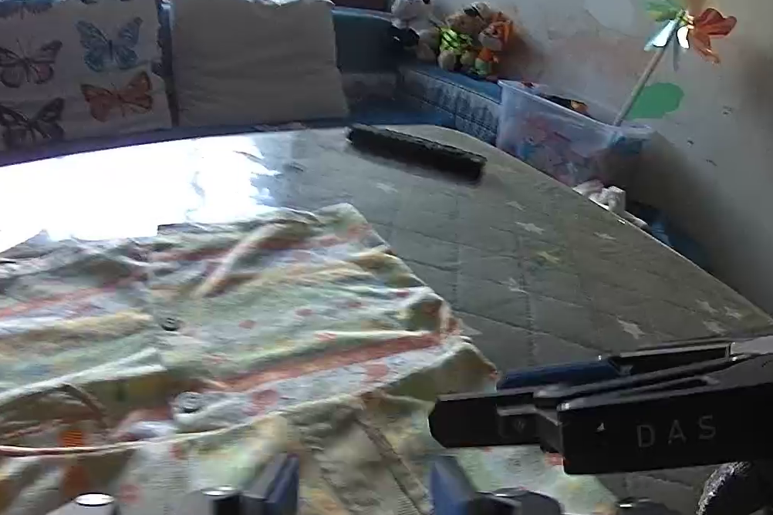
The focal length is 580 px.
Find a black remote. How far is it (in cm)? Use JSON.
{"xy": [376, 140], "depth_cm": 65.3}
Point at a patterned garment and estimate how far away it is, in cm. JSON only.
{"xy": [136, 370], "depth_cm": 28.1}
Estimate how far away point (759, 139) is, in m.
1.282
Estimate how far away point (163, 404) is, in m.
0.270
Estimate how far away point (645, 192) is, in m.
1.638
